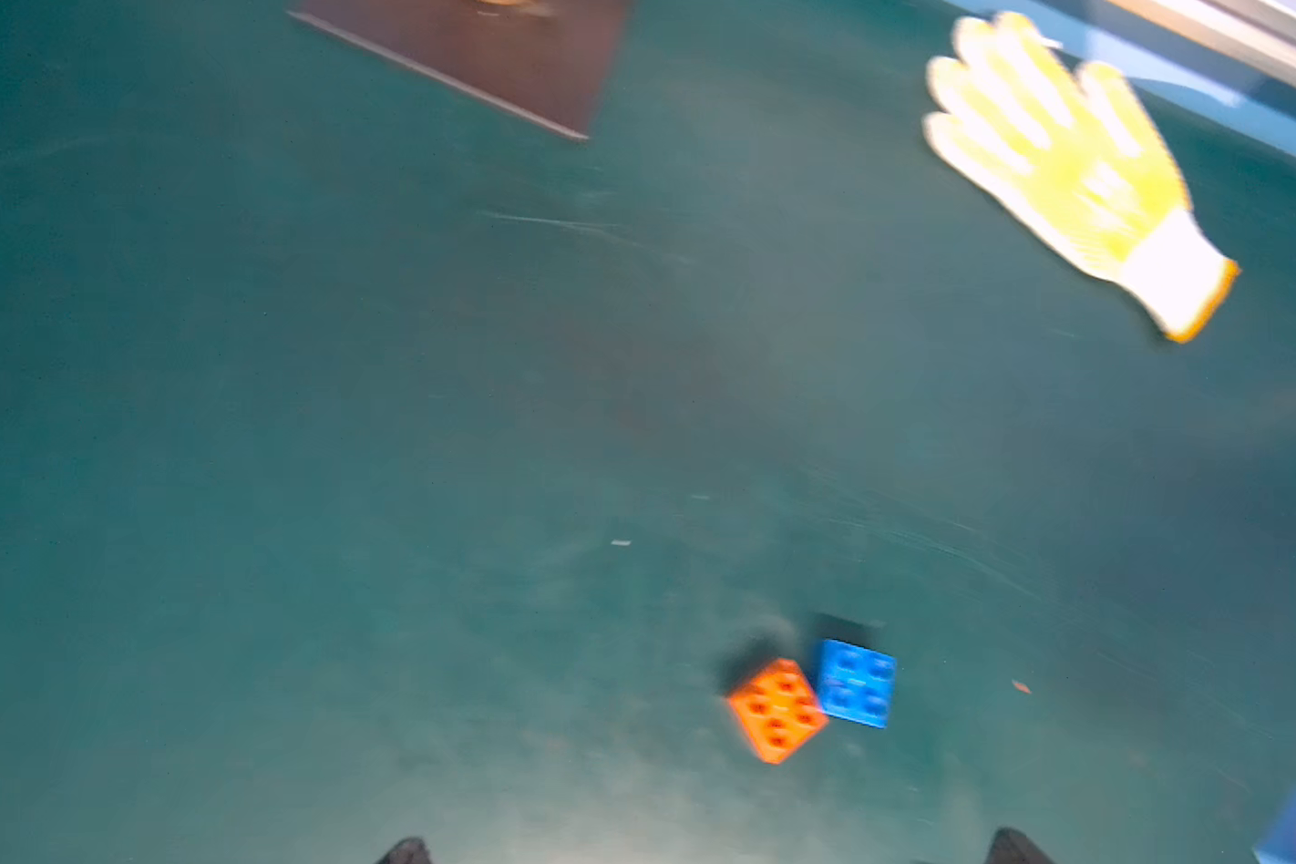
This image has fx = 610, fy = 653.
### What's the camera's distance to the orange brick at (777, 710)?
The orange brick at (777, 710) sits about 27.4 centimeters away.

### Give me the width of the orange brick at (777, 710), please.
It measures about 3.5 centimeters.

